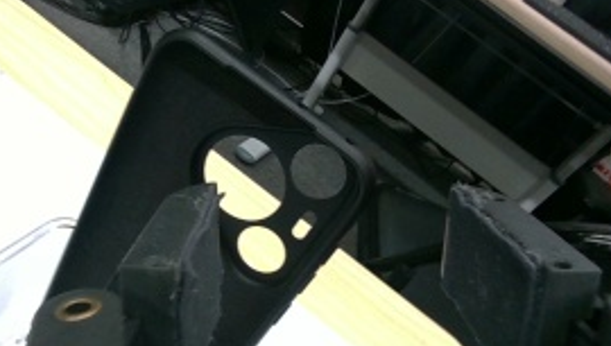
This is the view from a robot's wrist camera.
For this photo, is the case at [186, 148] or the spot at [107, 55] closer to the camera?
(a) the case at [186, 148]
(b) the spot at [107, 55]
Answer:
a
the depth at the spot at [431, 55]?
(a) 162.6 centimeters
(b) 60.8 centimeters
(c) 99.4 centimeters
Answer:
a
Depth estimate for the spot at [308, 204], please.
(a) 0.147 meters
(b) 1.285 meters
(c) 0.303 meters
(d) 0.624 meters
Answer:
a
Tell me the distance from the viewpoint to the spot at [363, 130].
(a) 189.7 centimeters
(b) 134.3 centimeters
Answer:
a
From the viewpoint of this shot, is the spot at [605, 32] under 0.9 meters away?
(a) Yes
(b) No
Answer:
b
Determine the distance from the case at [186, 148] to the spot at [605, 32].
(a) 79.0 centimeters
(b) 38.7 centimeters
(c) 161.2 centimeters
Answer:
c
